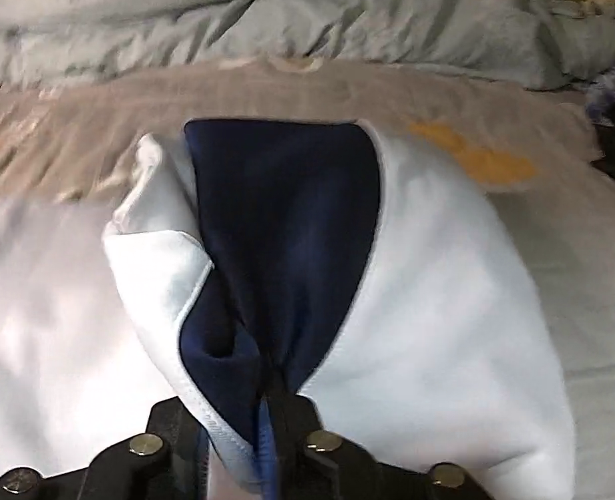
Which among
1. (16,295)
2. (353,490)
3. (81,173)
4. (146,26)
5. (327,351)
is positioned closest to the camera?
(353,490)

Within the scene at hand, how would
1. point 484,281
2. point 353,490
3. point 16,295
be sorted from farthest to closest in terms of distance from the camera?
point 16,295 > point 484,281 > point 353,490

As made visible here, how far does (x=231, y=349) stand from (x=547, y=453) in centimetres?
11.3

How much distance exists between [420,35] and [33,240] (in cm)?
54.4

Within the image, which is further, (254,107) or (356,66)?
(356,66)

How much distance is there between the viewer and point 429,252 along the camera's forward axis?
0.146 m

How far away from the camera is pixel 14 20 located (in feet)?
1.512

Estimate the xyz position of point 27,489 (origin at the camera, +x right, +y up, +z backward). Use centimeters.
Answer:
(-4.8, -4.5, -5.2)

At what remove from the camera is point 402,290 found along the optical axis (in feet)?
0.441

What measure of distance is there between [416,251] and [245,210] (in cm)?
6.4

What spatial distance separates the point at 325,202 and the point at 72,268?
13.2 cm

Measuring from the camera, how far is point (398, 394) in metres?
0.121

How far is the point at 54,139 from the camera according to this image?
0.393 m

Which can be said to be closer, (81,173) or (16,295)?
(16,295)

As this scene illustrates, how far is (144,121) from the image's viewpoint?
42.1cm

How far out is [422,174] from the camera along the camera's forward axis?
0.594 ft

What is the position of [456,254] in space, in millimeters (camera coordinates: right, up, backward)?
(57, -1, -148)

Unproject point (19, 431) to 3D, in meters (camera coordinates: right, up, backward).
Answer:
(-0.114, -0.076, -0.125)

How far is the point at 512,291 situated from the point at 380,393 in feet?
0.220

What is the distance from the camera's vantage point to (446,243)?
151 millimetres

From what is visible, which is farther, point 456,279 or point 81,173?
point 81,173

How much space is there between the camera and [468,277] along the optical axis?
0.466 feet

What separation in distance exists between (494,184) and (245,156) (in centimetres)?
25.1
